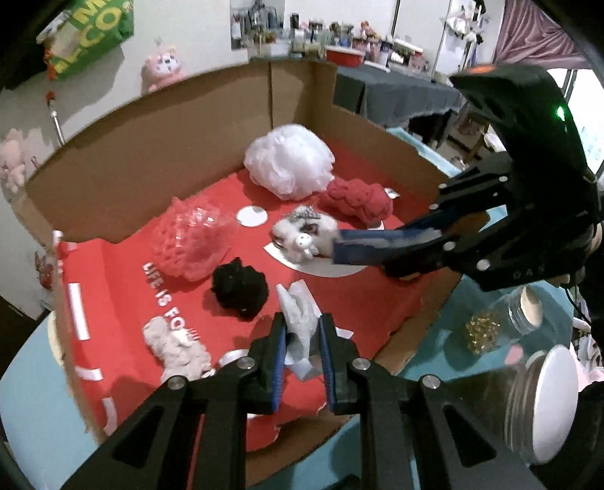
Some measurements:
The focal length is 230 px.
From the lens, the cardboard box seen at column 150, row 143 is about 16 centimeters away.
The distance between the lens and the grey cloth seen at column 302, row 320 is 11 centimeters.
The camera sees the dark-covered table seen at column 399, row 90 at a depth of 62 centimeters.
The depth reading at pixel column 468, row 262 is 11 centimeters.
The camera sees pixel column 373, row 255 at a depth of 16 centimeters.
